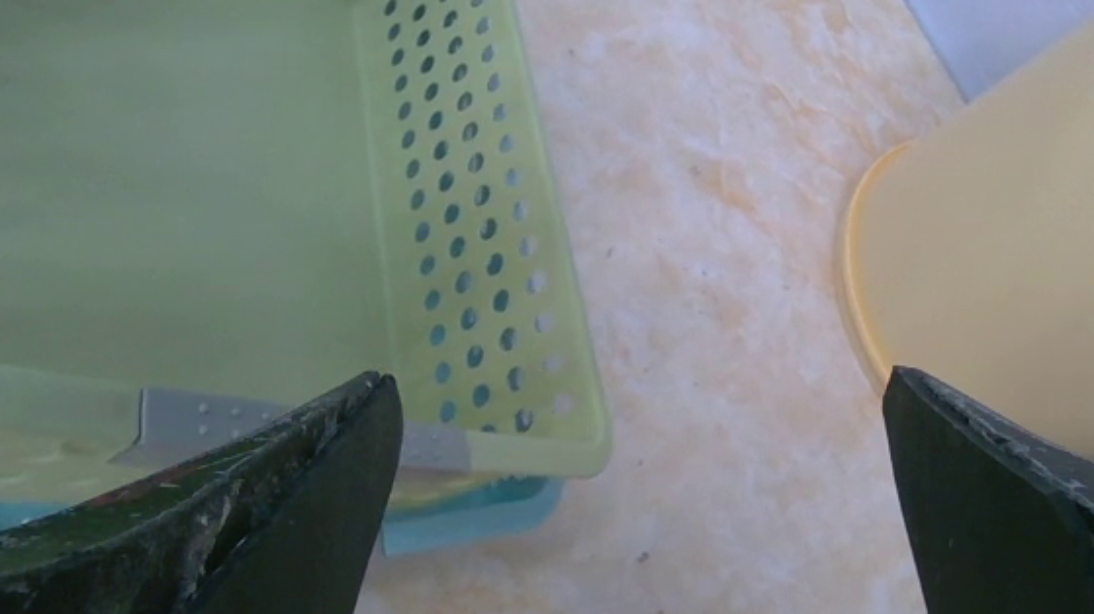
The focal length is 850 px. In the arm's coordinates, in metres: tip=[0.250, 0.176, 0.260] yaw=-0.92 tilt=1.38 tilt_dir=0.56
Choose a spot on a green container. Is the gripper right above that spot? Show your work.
Green container: at (194, 180)
Spot straight below the gripper: (382, 578)
Error right in the picture: about -0.095 m
Error up in the picture: about 0.104 m
Picture right, in the arm's axes = (cos(yaw), sin(yaw)) = (cos(-0.92), sin(-0.92)) = (0.606, -0.796)
Picture up, in the arm's axes = (-sin(yaw), cos(yaw)) = (0.796, 0.606)
Move = error right * picture right + error up * picture up = -0.095 * (0.606, -0.796) + 0.104 * (0.796, 0.606) = (0.025, 0.139) m
Target = tip + move = (0.250, 0.176) + (0.025, 0.139) = (0.275, 0.315) m
Distance to move = sqrt(0.025^2 + 0.139^2) = 0.141 m
Lined up (within 0.02 m)? 0.141 >= 0.02, so no
